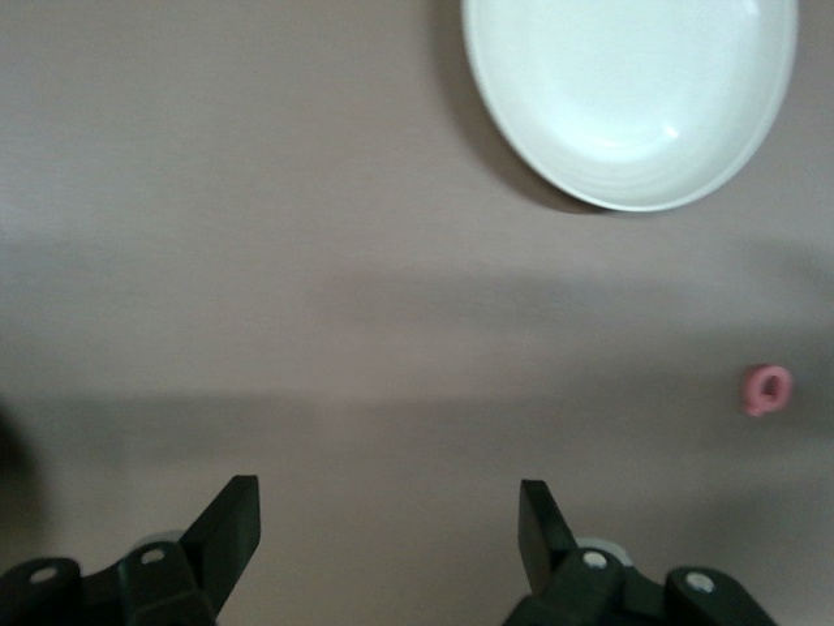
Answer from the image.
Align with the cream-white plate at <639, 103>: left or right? Right, judging by the image.
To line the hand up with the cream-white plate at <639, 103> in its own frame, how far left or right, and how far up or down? Move the gripper 5 in right and 7 in up.
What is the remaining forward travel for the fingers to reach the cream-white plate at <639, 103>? Around 6 in to go.
